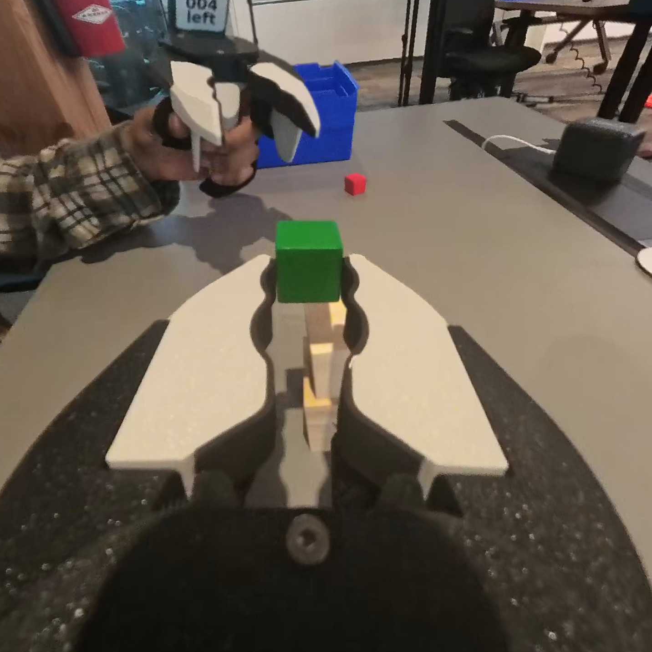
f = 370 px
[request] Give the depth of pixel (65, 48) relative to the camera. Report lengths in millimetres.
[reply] 583
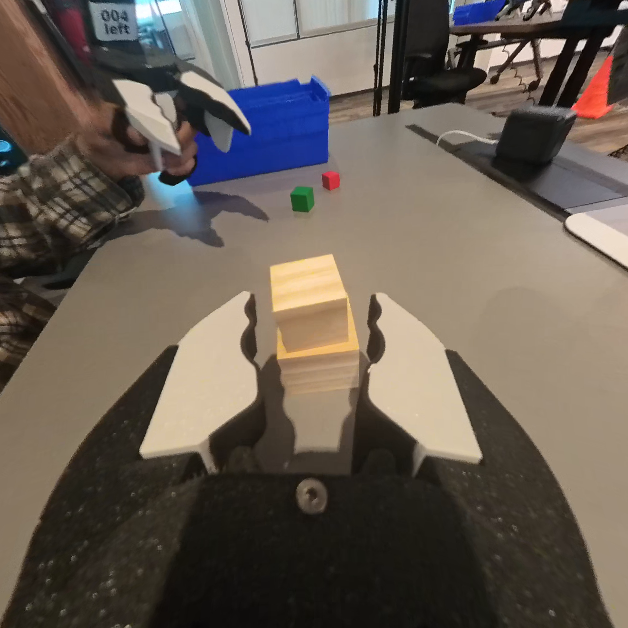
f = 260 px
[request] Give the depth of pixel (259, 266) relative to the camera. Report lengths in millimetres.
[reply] 309
